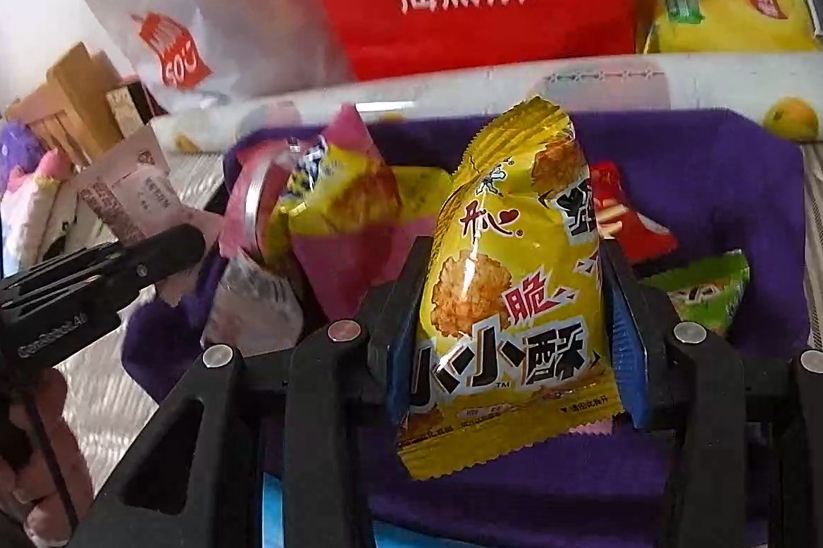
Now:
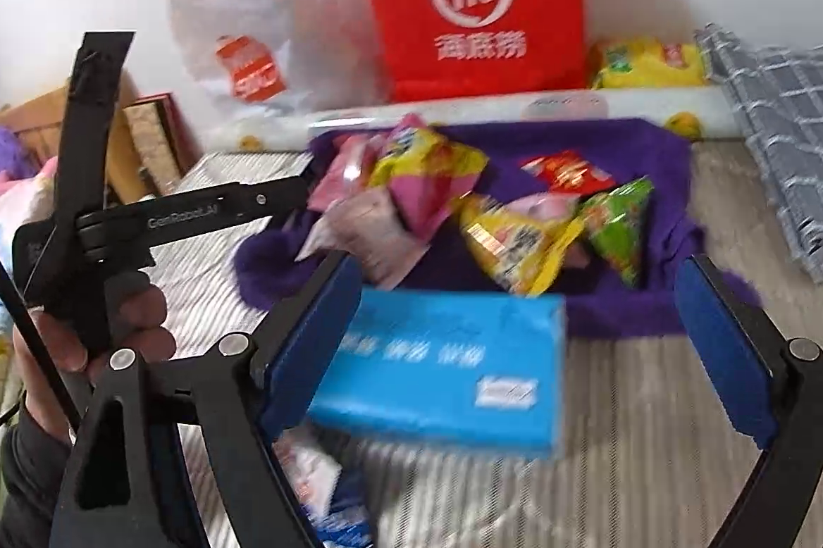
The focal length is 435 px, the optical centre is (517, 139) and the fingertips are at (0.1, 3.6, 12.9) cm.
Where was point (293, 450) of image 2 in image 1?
out of view
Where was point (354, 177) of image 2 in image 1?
[253, 223]
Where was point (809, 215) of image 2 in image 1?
out of view
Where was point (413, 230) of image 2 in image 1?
[329, 322]
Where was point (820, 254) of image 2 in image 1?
out of view
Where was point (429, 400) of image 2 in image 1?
out of view
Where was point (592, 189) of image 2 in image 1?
[641, 249]
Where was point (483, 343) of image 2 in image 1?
out of view
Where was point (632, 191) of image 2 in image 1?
[721, 268]
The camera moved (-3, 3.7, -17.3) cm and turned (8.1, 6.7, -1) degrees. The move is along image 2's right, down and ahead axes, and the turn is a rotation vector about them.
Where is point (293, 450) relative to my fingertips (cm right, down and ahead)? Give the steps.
Same point in image 1: out of view, so can't triangulate
Depth by eye ≈ 16.4 cm
Right of the camera ≈ -11.9 cm
Down from the camera ≈ 16.6 cm
Offset = (right, down, depth) - fingertips = (-11.9, 16.6, 16.4) - (0.1, 3.6, 12.9) = (-12.0, 13.0, 3.5) cm
Between the fingers? no
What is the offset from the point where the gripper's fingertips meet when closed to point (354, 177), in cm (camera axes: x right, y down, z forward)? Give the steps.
Same point in image 1: (253, 223)
Lens distortion: too large to triangulate
Depth by eye ≈ 35.2 cm
Right of the camera ≈ -13.9 cm
Down from the camera ≈ 3.2 cm
Offset = (right, down, depth) - fingertips = (-13.9, 3.2, 35.2) - (0.1, 3.6, 12.9) = (-14.0, -0.4, 22.3) cm
Between the fingers? no
